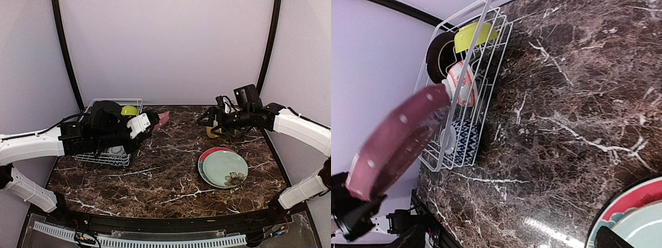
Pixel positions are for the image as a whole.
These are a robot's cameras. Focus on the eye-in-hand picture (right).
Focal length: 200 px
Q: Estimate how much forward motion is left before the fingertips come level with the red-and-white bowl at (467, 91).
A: Close to 34.3 centimeters.
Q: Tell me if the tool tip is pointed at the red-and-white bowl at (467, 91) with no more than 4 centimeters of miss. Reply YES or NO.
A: NO
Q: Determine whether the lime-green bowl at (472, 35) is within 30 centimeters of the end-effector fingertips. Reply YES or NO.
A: NO
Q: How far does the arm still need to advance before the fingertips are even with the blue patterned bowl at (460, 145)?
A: 31.6 centimeters more.
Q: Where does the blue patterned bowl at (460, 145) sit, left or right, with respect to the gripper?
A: Easy: left.
